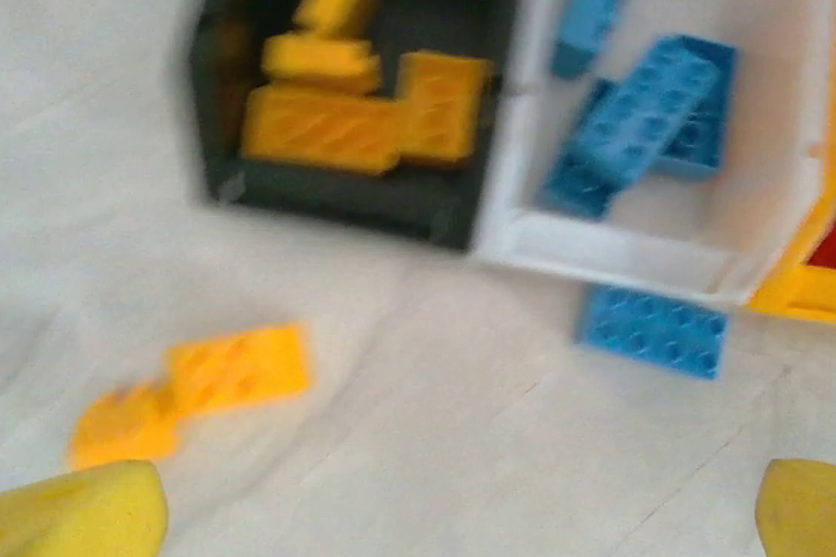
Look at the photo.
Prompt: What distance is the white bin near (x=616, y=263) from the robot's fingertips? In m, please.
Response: The white bin near (x=616, y=263) is 0.179m away.

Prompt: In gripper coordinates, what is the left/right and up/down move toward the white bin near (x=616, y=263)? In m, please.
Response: You'd move 0.068m right and 0.038m down.

